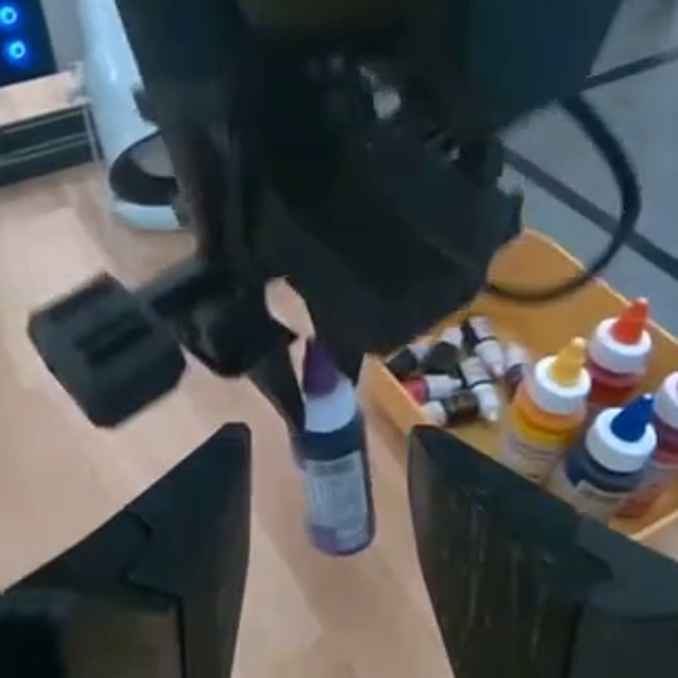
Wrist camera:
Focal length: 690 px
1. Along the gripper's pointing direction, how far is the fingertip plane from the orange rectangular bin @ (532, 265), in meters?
0.345
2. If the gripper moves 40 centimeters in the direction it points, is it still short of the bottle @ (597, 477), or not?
Nope
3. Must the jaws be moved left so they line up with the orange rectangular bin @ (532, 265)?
Nope
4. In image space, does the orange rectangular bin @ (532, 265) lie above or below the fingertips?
Above
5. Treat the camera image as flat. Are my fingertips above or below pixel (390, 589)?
Above
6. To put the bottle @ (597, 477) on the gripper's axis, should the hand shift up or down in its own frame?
down
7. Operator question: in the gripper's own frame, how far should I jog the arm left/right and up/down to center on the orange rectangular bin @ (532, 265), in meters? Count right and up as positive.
(+0.160, -0.050)
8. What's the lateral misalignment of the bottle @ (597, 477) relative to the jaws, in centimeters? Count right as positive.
+14.6
